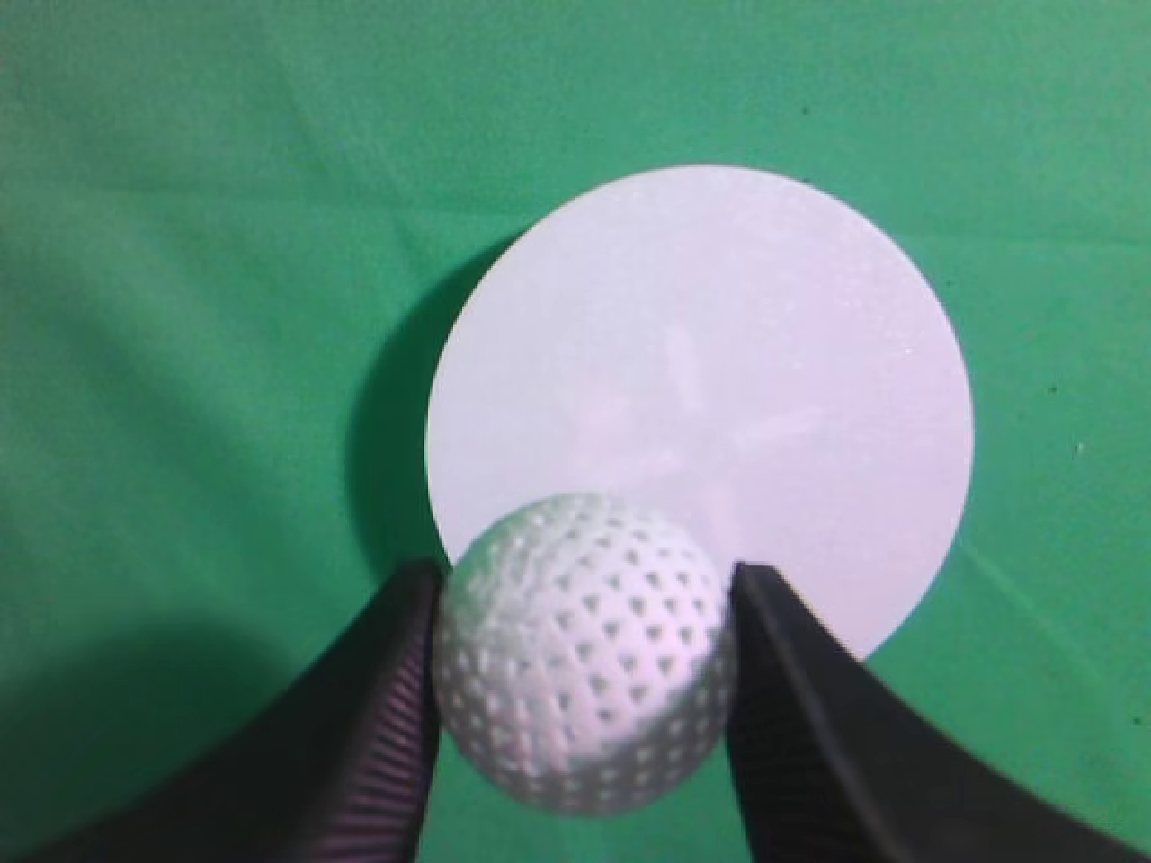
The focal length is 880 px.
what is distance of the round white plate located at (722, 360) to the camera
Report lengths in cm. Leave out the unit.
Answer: 19.3
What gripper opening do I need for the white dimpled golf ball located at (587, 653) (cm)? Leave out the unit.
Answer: 3.4
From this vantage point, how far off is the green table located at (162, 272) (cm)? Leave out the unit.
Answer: 20.7
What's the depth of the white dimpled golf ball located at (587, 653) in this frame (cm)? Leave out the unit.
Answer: 9.5
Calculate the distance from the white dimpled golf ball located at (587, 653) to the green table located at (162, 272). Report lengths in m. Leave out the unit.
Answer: 0.159
